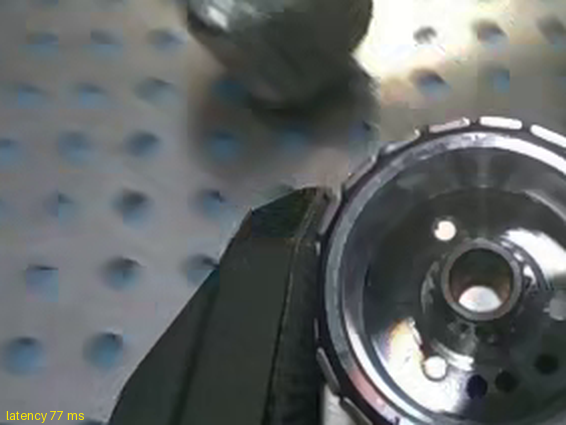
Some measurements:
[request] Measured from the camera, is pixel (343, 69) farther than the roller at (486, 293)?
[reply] yes
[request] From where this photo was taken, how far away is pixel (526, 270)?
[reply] 94 mm
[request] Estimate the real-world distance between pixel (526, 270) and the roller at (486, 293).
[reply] 6 mm
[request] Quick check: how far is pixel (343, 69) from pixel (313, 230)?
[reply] 84 mm
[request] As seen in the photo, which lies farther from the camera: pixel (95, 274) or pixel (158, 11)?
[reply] pixel (158, 11)
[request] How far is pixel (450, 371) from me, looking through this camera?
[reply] 94 mm
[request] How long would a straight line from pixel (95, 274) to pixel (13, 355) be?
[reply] 20 mm
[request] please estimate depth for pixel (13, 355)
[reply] 150 mm
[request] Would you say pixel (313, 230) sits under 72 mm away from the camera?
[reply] no
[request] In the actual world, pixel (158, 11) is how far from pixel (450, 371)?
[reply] 133 mm
